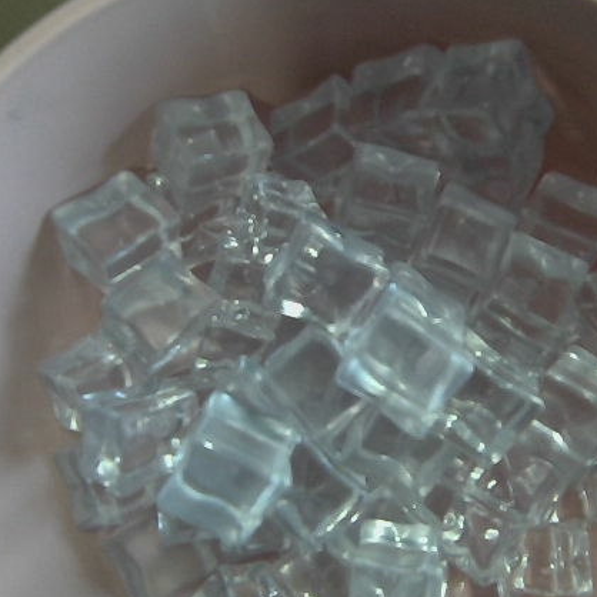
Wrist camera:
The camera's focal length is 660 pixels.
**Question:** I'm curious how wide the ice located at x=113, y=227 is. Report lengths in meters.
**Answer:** 0.029 meters

